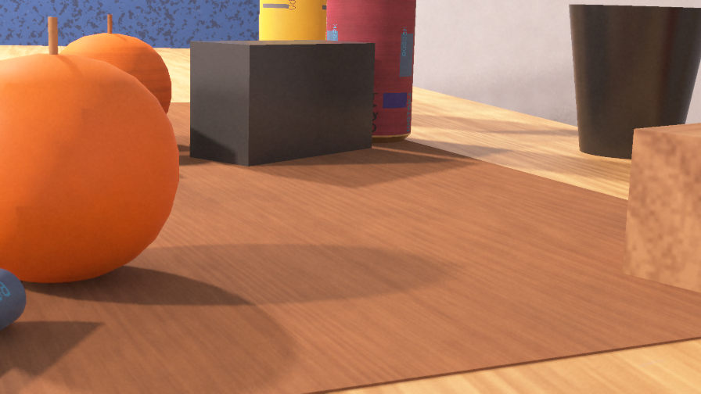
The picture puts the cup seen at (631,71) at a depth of 22.0 inches.
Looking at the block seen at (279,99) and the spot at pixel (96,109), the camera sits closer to the spot at pixel (96,109).
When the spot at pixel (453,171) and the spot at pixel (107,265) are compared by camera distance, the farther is the spot at pixel (453,171).
